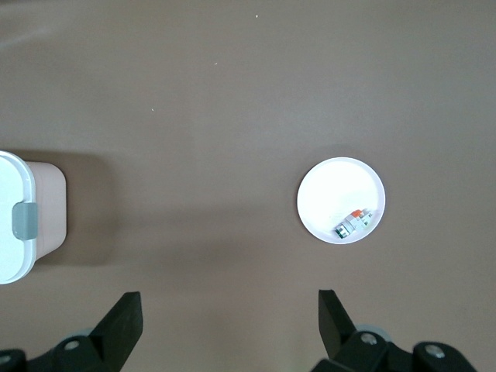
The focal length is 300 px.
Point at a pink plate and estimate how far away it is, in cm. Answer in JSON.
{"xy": [328, 198], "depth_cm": 64.1}
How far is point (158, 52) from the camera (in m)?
0.635
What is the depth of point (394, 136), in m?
0.632
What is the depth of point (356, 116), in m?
0.631
